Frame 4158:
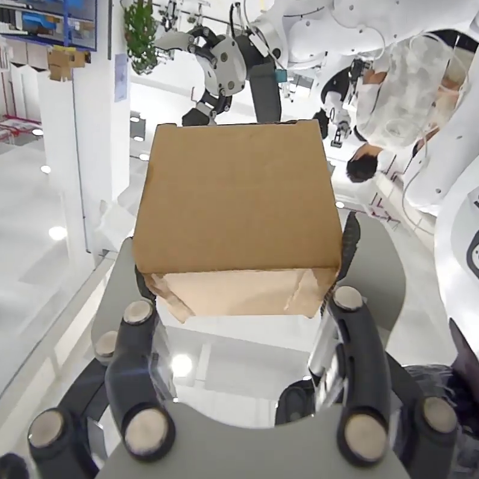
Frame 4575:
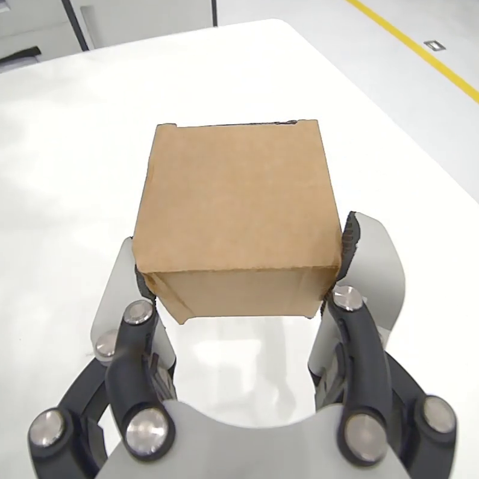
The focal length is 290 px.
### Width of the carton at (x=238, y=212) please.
approx. 7.3 cm

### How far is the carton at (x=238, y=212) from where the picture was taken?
approx. 10.6 cm

